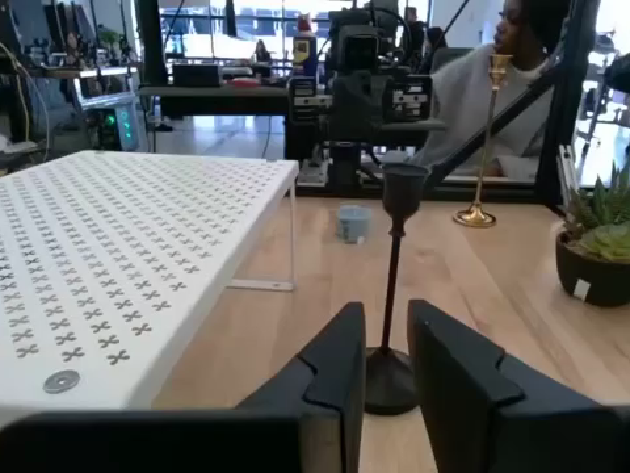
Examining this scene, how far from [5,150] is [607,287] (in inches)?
169.46

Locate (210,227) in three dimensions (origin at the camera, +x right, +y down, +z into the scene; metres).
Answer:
(-0.059, -0.005, 0.248)

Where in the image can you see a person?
(517,53)

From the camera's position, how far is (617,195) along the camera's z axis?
42.4 centimetres

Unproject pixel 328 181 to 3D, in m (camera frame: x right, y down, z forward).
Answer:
(0.025, -0.094, 0.740)

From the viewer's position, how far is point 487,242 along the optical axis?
56.6cm

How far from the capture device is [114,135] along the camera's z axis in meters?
4.38

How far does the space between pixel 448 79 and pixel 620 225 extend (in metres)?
0.55

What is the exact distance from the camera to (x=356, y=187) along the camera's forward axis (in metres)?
0.74

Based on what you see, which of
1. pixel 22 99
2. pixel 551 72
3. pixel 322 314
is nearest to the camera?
pixel 322 314

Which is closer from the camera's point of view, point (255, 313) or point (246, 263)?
point (255, 313)

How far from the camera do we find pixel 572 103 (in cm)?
65.0

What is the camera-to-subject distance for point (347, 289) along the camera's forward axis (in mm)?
453

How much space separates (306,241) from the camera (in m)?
0.57

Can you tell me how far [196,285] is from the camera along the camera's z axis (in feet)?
0.62

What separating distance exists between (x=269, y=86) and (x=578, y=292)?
0.89m

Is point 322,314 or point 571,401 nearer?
point 571,401

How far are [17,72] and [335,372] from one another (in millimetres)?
4329
